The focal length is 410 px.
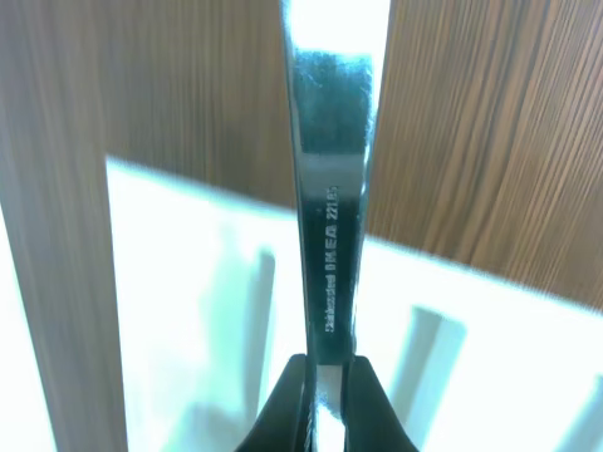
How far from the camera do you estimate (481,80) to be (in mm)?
191

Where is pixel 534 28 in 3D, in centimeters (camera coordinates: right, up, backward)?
(10.5, 8.9, -17.5)

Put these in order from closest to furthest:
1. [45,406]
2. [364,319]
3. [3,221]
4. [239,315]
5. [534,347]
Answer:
[534,347], [364,319], [239,315], [3,221], [45,406]

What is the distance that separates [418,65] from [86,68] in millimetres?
234

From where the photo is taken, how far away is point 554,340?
0.21m

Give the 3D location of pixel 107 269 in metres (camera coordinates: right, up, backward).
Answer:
(-0.167, -0.038, -0.362)

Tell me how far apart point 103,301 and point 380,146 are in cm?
29.6

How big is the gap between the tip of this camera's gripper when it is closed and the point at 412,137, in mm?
155

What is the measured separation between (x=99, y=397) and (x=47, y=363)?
0.08 m

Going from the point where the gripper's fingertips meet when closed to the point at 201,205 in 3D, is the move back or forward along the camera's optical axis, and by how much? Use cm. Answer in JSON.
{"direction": "forward", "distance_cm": 13.6}

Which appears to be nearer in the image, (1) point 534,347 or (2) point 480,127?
(2) point 480,127

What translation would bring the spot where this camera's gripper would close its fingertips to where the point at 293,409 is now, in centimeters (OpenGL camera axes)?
(-0.7, 0.4, 2.8)

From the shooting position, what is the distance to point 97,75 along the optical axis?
294mm

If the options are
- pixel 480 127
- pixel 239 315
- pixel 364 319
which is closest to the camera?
pixel 480 127

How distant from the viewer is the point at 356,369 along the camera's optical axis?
0.08 meters

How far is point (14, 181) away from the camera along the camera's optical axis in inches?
14.85

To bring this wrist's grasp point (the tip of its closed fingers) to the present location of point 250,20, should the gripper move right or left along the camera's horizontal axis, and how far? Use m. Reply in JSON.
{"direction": "left", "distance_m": 0.034}

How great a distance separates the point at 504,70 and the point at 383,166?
0.08 metres

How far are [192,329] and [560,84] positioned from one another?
0.978ft

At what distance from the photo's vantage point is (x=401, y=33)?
0.20m

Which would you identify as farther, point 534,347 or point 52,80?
point 52,80

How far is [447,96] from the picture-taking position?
20.0cm

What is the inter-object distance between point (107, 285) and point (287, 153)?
0.737 feet

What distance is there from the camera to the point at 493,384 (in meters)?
0.24

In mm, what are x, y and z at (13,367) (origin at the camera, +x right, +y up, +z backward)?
(-303, -149, -446)

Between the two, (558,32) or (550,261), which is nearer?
(558,32)

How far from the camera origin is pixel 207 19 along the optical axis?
244 mm
